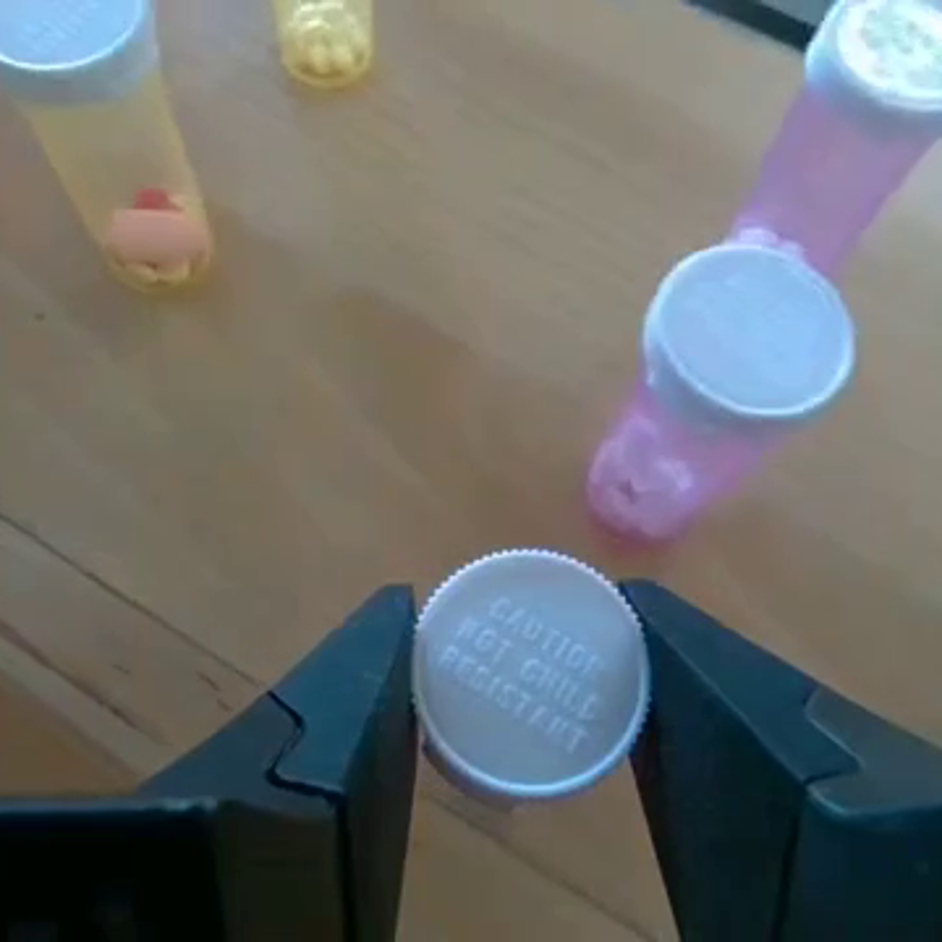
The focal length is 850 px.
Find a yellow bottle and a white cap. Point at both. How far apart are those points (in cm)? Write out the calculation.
Yellow bottle: pixel (325, 56), depth ~ 19.9 cm
White cap: pixel (69, 51), depth ~ 12.4 cm
Gap in the image plane ~ 4.5 cm
Depth gap = 19.9 - 12.4 = 7.5 cm
Total distance = sqrt(gap in the image plane**2 + depth gap**2) = sqrt(4.5**2 + 7.5**2) = 8.7 cm
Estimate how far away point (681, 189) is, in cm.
19.6
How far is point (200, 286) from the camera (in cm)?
18.1
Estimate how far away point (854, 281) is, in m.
0.189
